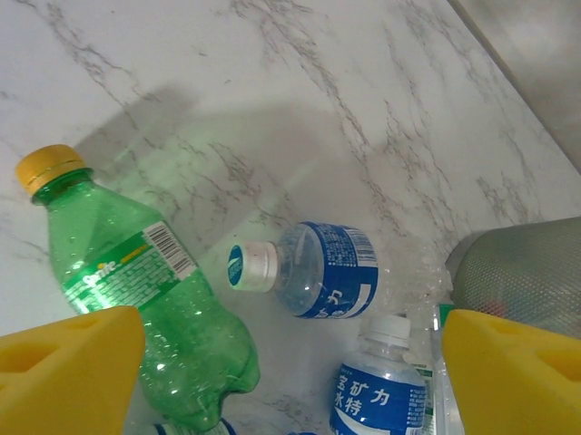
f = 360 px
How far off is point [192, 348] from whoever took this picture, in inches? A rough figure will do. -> Roughly 7 in.
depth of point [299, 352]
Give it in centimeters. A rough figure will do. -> Somewhere near 27 cm.
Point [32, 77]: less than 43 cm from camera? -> Yes
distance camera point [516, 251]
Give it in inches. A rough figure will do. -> Depth: 12 in.
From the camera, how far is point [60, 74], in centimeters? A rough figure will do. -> About 21 cm from the camera.
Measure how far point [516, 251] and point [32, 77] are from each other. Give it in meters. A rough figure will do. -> Around 0.38 m, point to point.
